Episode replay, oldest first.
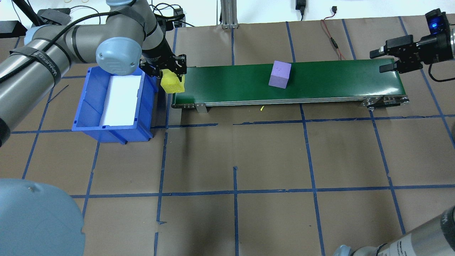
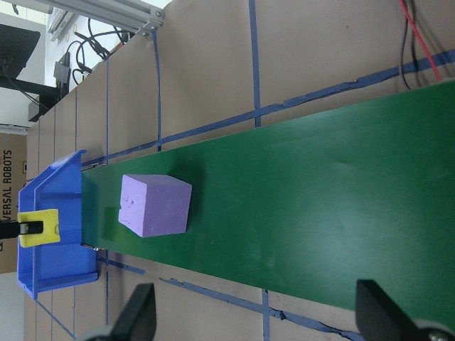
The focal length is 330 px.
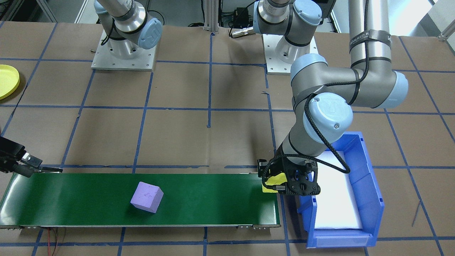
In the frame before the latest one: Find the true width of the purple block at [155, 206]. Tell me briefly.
Approximately 0.087 meters.
